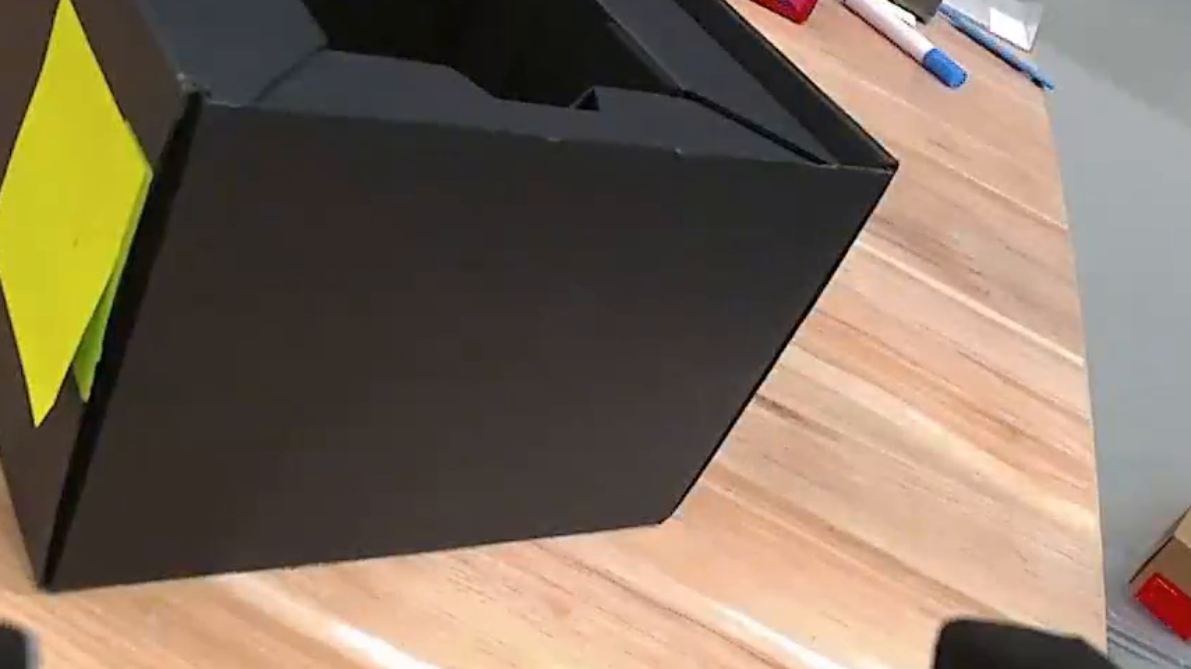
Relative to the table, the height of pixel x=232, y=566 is 0.0 cm.
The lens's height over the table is 28.5 cm.
